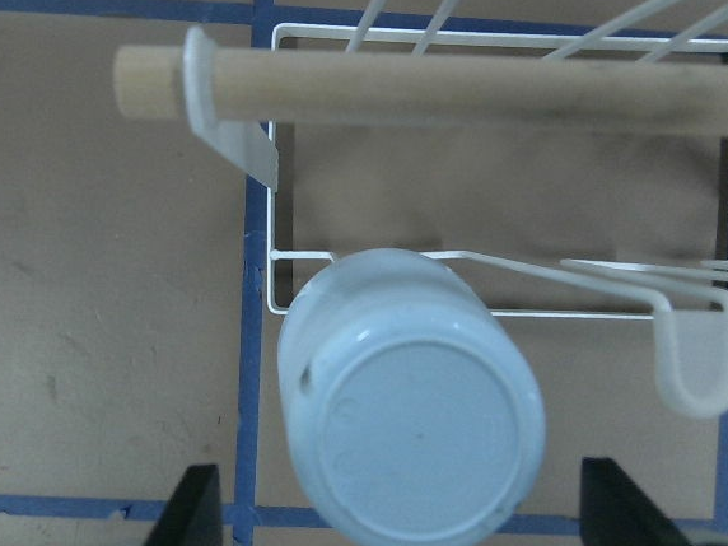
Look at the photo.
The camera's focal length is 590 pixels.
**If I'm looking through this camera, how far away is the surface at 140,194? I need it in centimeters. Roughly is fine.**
28 cm

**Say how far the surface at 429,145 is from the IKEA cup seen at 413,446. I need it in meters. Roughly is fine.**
0.18 m

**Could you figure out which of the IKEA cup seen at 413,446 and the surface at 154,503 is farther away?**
The surface at 154,503

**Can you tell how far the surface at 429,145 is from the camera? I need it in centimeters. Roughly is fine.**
28 cm

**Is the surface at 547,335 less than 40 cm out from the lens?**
Yes

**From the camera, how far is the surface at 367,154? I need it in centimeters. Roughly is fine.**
28 cm

